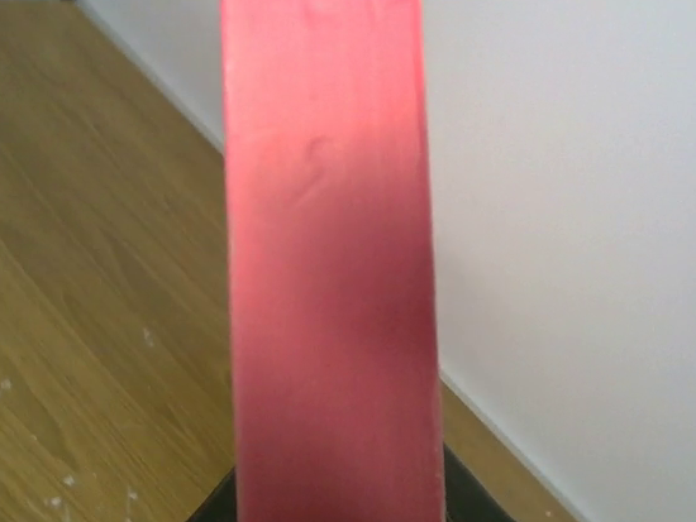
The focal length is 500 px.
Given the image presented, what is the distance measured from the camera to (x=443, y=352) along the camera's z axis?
640 mm

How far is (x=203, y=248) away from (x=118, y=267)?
0.10 m

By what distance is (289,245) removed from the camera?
0.186 feet

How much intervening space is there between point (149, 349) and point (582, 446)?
51.6 centimetres

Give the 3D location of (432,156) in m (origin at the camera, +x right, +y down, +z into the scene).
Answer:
(0.091, -0.114, 0.543)

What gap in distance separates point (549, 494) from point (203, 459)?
45.1 centimetres

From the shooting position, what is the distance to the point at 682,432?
53.5 cm

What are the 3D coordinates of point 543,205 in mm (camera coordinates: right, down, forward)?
(200, -57, 508)

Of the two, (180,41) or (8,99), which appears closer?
(8,99)

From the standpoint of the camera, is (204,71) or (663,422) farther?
(204,71)

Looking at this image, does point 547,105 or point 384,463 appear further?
point 547,105

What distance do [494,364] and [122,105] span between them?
1.836ft

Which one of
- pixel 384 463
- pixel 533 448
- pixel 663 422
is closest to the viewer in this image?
pixel 384 463

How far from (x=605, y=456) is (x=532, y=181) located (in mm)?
354

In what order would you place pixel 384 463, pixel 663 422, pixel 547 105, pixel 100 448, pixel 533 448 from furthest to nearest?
1. pixel 533 448
2. pixel 663 422
3. pixel 547 105
4. pixel 100 448
5. pixel 384 463

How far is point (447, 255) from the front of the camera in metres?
0.58

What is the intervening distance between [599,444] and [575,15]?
0.47m

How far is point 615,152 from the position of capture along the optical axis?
1.503 ft

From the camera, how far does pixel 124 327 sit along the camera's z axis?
0.44m

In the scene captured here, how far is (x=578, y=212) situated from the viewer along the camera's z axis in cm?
49.4

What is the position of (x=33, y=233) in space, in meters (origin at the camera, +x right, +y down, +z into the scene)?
(-0.283, -0.025, 0.442)

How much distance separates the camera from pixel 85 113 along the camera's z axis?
0.57 m

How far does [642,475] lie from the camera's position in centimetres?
57.9
